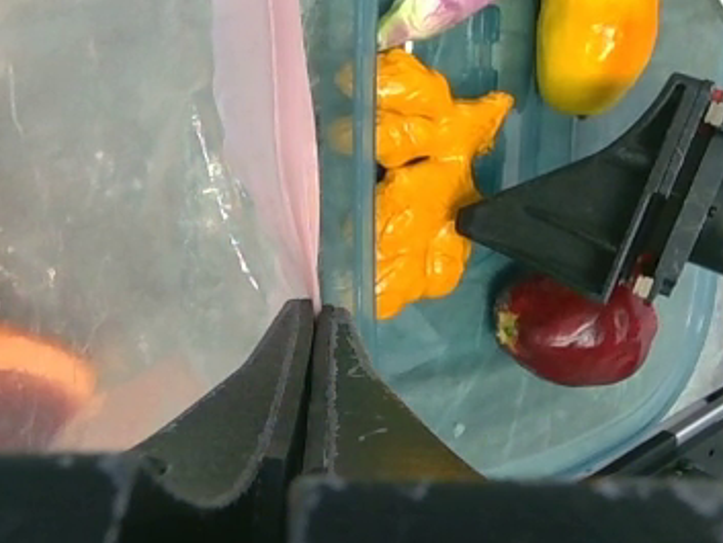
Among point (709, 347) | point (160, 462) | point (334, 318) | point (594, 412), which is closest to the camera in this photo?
point (160, 462)

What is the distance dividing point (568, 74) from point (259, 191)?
0.576 feet

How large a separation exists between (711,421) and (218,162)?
0.463 m

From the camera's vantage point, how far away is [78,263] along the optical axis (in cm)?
32.7

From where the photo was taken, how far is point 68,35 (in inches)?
11.96

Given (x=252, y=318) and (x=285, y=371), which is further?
(x=252, y=318)

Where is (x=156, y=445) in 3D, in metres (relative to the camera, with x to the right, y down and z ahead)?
(-0.021, 0.018, 0.083)

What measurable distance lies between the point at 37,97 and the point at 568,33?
261 mm

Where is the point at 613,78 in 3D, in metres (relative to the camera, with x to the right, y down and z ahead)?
(0.133, -0.101, 0.417)

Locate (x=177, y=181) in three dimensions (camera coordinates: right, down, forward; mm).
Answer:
(-79, -39, 342)

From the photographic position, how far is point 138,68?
12.69 inches

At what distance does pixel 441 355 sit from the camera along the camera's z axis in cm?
45.5

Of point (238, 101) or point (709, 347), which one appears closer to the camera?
point (238, 101)

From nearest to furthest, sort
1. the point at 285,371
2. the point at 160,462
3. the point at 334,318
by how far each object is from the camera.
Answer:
the point at 160,462 < the point at 285,371 < the point at 334,318

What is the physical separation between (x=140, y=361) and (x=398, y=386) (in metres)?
0.149

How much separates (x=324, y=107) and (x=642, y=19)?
0.179 meters

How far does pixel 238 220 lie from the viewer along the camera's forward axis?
36.4 cm

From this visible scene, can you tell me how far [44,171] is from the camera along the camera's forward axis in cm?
31.0

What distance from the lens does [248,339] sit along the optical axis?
38.2 centimetres

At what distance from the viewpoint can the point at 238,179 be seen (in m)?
0.359

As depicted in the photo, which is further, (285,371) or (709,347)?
(709,347)

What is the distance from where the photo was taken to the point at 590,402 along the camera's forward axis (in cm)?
54.6
